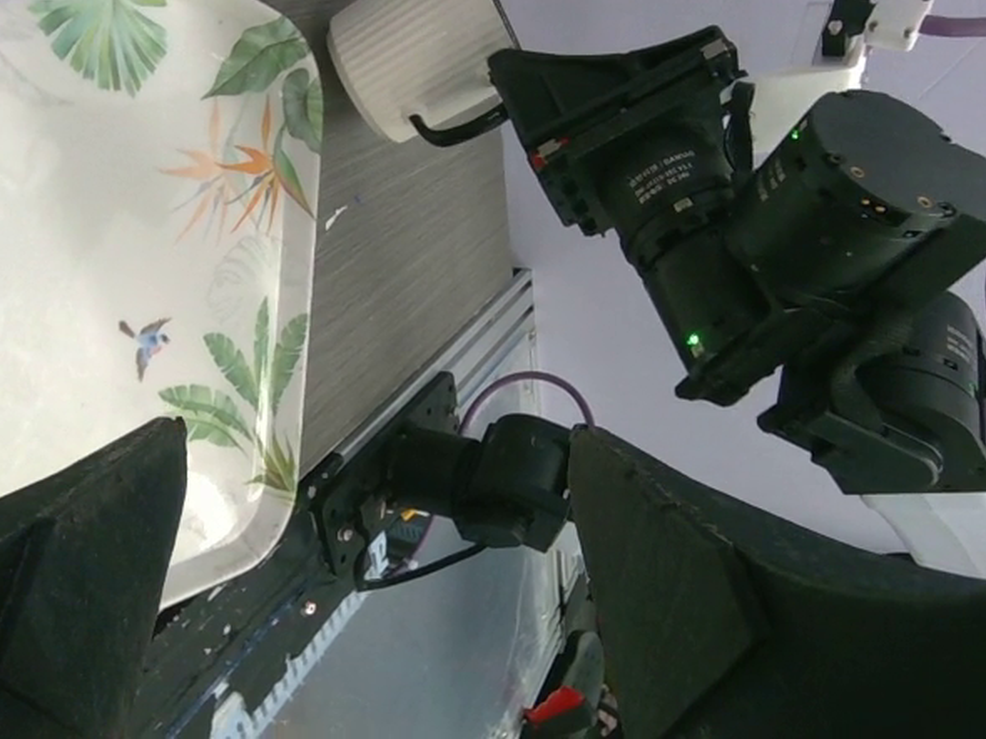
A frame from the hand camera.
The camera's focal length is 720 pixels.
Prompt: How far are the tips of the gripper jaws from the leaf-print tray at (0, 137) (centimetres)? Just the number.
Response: 21.5

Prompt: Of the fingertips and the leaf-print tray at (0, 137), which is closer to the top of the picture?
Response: the leaf-print tray at (0, 137)

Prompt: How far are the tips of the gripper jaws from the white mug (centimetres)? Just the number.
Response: 31.5

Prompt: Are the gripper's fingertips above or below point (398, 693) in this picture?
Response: above

